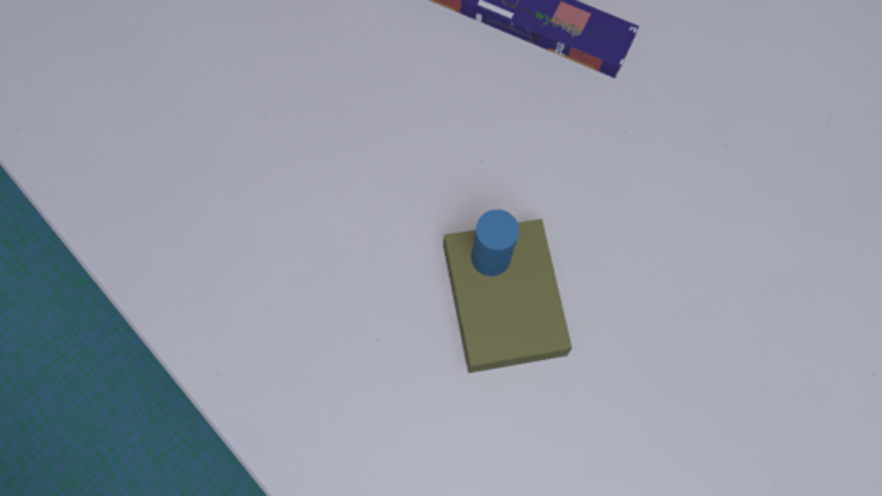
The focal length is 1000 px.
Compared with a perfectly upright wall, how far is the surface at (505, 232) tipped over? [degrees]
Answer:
90
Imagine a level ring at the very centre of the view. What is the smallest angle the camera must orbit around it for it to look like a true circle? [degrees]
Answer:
19
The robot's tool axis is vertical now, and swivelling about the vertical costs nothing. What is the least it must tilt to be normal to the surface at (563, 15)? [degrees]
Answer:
0
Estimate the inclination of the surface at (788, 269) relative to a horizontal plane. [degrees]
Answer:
0
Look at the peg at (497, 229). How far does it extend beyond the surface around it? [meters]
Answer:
0.046
